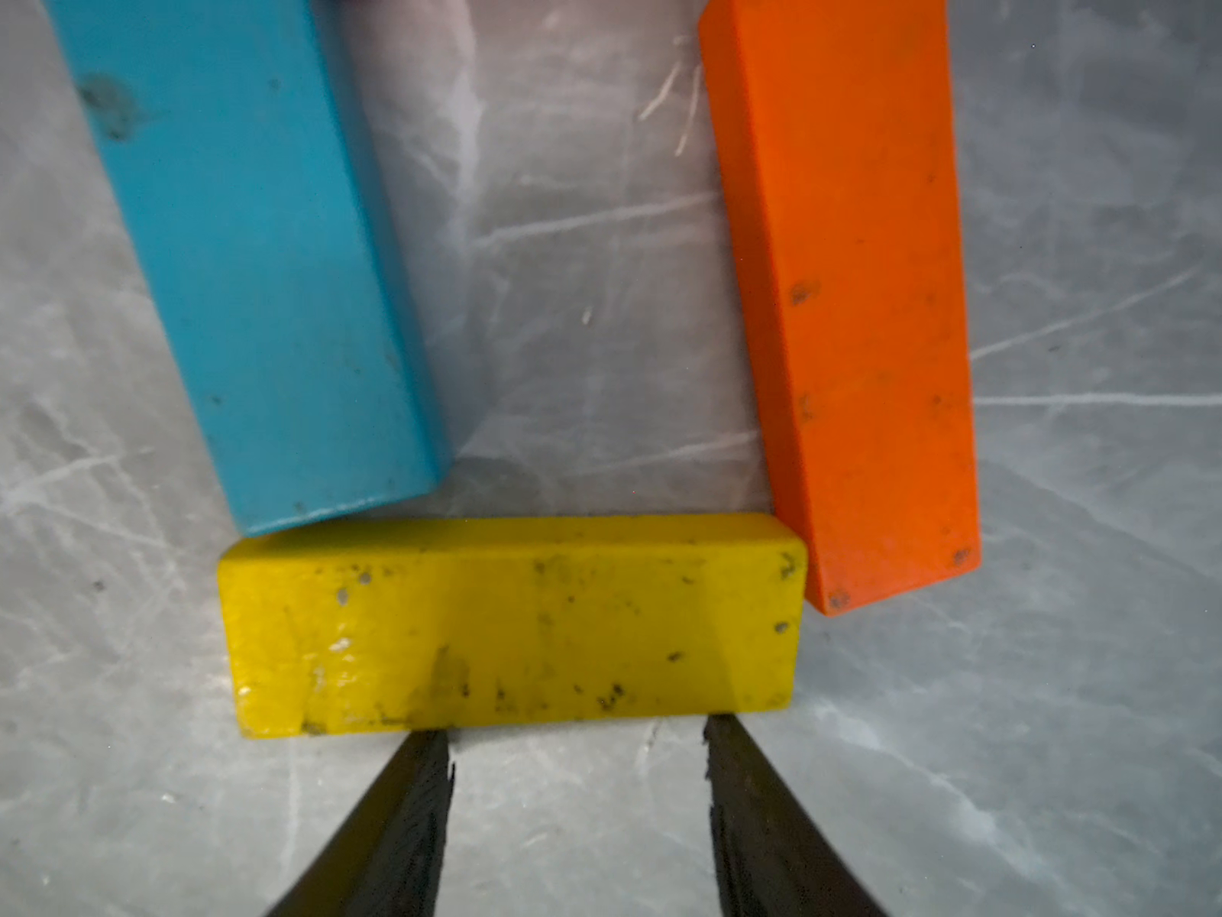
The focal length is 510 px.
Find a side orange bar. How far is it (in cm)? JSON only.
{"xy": [827, 74], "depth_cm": 7.0}
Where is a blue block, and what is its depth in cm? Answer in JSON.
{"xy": [216, 90], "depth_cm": 6.2}
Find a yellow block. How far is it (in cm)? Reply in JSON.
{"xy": [420, 622], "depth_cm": 7.9}
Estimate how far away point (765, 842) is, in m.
0.067
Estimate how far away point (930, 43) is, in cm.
7.0
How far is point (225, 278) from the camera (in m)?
0.067
